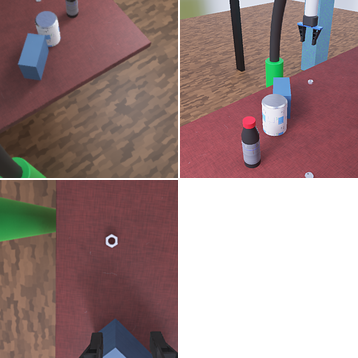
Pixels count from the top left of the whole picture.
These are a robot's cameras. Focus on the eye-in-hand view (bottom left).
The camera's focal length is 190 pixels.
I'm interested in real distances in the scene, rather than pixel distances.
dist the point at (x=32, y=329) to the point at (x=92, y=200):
111.6 centimeters
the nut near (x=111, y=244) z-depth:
31.8 centimeters
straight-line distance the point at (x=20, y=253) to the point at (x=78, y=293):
85.6 centimeters
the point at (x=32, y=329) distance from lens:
123.9 centimeters
